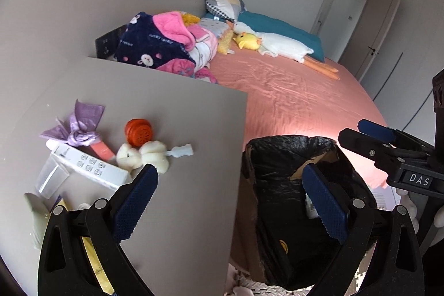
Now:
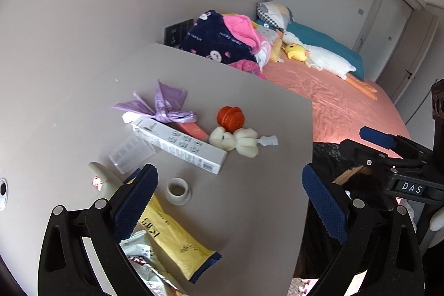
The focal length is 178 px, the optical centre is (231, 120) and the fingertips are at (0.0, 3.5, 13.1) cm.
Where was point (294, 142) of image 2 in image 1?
[216, 147]
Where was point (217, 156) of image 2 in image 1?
[119, 177]
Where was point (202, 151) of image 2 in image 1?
[104, 173]
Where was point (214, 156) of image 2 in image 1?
[116, 178]
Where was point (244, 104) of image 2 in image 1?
[165, 110]
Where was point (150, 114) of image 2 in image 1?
[65, 139]
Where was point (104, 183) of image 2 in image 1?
[31, 212]
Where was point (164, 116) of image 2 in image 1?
[73, 140]
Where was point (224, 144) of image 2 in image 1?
[128, 162]
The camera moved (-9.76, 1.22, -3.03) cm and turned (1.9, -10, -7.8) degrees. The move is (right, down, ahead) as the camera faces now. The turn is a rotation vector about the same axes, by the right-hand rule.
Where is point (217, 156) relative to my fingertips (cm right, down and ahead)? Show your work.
In image 1: (119, 177)
Lens distortion: too large to triangulate
Depth ≈ 23.1 cm
Right of the camera = (x - centre x) * depth / focal length = (217 - 231) * 23.1 / 178 = -1.8 cm
Down from the camera = (y - centre y) * depth / focal length = (156 - 120) * 23.1 / 178 = 4.7 cm
From the fingertips = (right, down, depth) - fingertips = (-1.8, 4.7, 23.1) - (0.0, 3.5, 13.1) = (-1.8, 1.2, 10.0) cm
Between the fingers? no
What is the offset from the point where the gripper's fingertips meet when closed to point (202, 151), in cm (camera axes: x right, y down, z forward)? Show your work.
In image 1: (104, 173)
Lens distortion: too large to triangulate
Depth ≈ 23.1 cm
Right of the camera = (x - centre x) * depth / focal length = (202 - 231) * 23.1 / 178 = -3.8 cm
Down from the camera = (y - centre y) * depth / focal length = (151 - 120) * 23.1 / 178 = 4.0 cm
From the fingertips = (right, down, depth) - fingertips = (-3.8, 4.0, 23.1) - (0.0, 3.5, 13.1) = (-3.8, 0.5, 10.0) cm
Between the fingers? no
